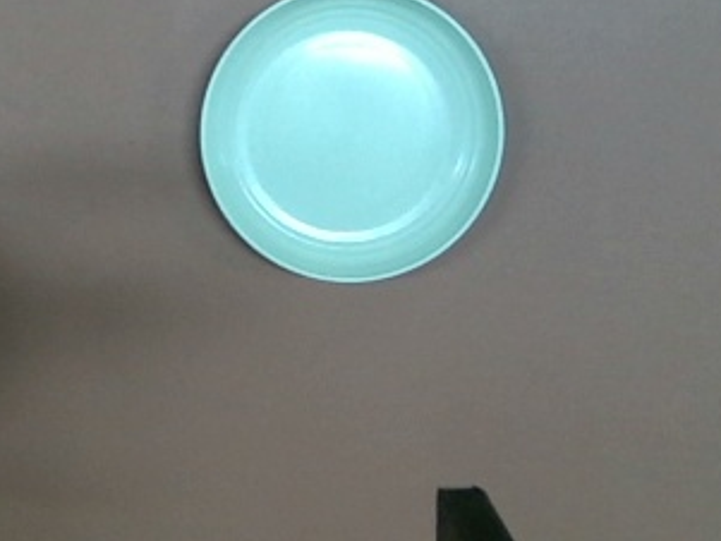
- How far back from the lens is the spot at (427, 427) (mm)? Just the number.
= 684
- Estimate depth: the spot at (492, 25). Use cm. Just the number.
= 61.8
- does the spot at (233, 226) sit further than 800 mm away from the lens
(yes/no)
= No
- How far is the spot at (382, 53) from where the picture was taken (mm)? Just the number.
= 605
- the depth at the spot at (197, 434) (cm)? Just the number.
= 66.8
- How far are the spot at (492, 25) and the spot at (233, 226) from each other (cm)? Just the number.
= 21.8
